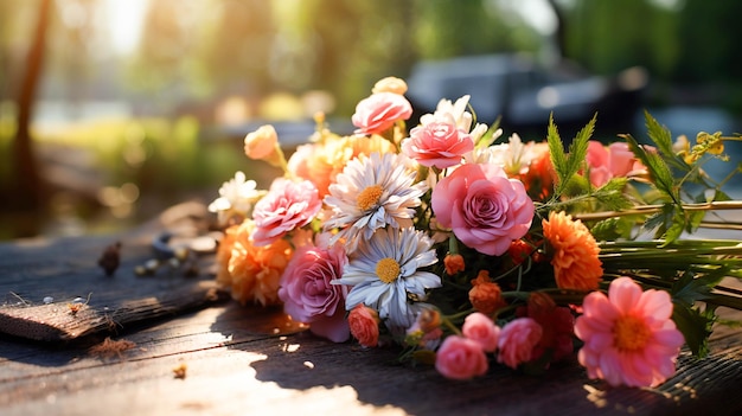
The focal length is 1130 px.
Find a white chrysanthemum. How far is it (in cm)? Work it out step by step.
Position in the image: (390, 274)
Endpoints: (350, 309), (420, 231)
Span in pixels = sqrt((420 - 350)**2 + (309 - 231)**2) = 105 px
True span ~ 6.7 cm
Depth = focal length * true span / span in pixels = 1130 * 6.7 / 105 = 72.1 cm
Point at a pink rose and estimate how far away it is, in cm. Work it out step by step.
Position in the image: (483, 208)
Endpoints: (436, 184), (528, 230)
Span in pixels = sqrt((528 - 436)**2 + (230 - 184)**2) = 103 px
True span ~ 6.3 cm
Depth = focal length * true span / span in pixels = 1130 * 6.3 / 103 = 69.1 cm
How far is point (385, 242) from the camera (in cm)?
73.7
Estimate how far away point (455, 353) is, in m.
0.622
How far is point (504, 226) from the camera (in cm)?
69.4
